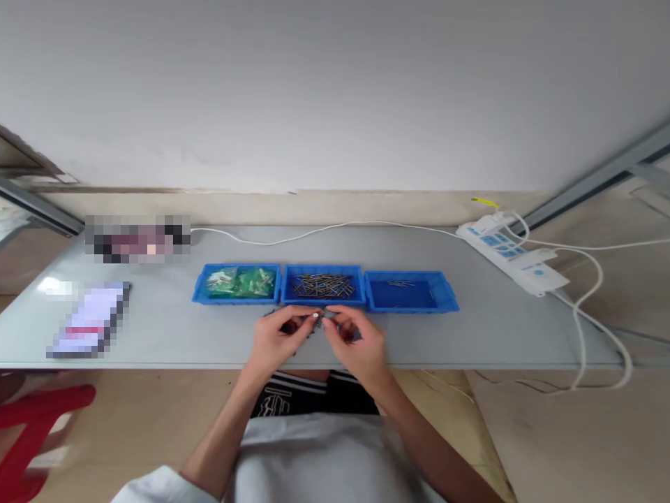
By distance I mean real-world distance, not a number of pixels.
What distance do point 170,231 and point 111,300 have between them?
0.207 meters

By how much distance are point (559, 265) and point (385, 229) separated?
1.559 ft

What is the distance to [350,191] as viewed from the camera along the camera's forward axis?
0.463 m

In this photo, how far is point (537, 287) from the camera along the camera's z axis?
19.35 inches

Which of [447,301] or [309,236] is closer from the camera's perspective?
[447,301]

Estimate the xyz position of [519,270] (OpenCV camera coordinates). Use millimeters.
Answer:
(376, 52, 501)

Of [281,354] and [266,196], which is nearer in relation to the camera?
[281,354]

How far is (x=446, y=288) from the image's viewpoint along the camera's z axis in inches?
16.49

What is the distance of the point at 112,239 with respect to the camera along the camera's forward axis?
1.230 ft

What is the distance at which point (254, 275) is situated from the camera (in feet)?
1.312

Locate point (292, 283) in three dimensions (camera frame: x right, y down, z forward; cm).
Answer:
(-8.7, 8.6, 43.1)

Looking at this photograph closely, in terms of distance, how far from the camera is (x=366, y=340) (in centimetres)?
30.3

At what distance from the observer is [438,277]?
1.432 feet

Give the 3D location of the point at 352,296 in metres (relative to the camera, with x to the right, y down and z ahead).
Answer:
(0.031, 0.115, 0.426)

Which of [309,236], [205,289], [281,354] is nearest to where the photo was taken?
[281,354]

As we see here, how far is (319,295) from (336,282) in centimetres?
4.9

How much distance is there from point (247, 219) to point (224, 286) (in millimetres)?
233

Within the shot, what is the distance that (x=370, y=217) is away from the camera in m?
0.518

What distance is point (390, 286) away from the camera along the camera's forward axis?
0.459 meters

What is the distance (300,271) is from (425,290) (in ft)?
0.840

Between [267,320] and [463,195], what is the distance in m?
0.516

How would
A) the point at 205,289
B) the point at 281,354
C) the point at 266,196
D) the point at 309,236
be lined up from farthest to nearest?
the point at 309,236 → the point at 266,196 → the point at 205,289 → the point at 281,354
